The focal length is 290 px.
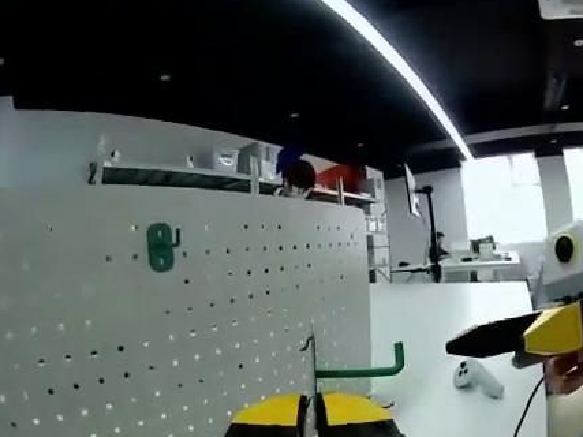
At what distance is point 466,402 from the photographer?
1.239 feet

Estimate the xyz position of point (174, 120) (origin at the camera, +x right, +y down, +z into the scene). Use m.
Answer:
(-1.277, -1.095, 2.858)

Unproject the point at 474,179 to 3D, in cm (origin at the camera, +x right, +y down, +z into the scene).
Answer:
(354.9, -88.2, 483.2)

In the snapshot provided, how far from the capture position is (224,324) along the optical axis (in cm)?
28.3

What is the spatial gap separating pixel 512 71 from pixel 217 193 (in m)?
3.953

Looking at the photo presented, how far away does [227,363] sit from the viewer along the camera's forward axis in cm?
27.7

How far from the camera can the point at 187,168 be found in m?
2.431

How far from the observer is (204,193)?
0.288 meters

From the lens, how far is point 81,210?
19.6cm

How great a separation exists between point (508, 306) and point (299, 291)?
110.5 centimetres

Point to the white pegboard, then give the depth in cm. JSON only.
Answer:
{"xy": [71, 376], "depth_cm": 16.1}

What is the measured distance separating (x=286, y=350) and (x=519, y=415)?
16.50 inches

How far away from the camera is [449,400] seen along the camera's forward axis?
0.400 meters

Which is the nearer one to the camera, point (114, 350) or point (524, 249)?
point (114, 350)

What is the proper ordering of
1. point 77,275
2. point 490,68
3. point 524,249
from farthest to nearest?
point 524,249 → point 490,68 → point 77,275

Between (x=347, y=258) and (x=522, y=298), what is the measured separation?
118.2cm

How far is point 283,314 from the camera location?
0.346 meters

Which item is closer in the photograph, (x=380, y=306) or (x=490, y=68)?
(x=380, y=306)

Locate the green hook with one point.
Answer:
(362, 372)
